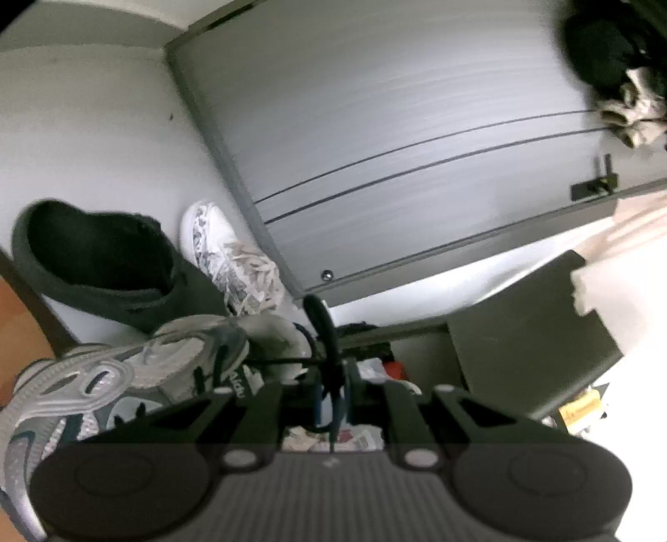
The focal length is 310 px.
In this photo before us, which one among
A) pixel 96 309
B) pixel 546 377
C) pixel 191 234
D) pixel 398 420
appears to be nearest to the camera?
pixel 398 420

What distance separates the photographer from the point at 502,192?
63.6cm

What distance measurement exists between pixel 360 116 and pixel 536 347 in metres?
0.62

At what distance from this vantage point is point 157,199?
0.39 m

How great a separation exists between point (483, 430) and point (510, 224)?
2.552 feet

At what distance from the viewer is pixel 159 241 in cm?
26.5

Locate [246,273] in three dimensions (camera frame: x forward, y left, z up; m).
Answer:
(0.430, 0.120, 0.031)

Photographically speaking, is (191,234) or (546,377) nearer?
(191,234)

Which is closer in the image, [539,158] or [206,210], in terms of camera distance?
[206,210]

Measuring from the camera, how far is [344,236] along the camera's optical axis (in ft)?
2.37

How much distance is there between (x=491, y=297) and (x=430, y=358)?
0.28 meters

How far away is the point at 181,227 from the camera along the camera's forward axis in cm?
42.3

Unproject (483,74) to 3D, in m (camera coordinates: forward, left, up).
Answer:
(0.476, -0.330, 0.477)

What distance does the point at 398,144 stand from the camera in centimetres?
59.0

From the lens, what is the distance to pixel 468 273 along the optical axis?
0.77 meters

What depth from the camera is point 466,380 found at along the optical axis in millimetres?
634

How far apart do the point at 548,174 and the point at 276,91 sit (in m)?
0.68

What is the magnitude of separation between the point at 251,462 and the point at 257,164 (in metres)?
0.66

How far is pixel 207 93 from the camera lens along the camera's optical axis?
0.52 m

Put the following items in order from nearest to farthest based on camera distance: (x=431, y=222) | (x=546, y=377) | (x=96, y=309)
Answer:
(x=96, y=309)
(x=546, y=377)
(x=431, y=222)

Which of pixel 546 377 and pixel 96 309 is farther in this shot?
pixel 546 377

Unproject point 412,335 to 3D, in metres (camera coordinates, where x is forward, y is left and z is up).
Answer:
(0.850, -0.232, -0.114)

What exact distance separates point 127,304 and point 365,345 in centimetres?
70.0
